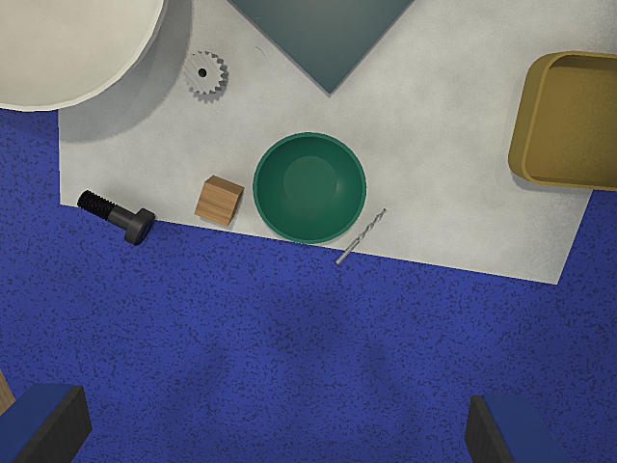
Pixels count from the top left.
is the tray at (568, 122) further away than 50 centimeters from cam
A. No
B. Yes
A
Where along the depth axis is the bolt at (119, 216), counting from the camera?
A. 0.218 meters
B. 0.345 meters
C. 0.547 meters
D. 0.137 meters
B
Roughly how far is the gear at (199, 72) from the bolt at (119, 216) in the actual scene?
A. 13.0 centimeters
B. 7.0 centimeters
A
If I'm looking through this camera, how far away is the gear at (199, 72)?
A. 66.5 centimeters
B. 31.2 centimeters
B
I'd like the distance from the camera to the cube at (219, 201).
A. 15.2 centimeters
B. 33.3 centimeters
B
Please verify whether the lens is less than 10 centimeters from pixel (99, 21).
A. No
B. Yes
A
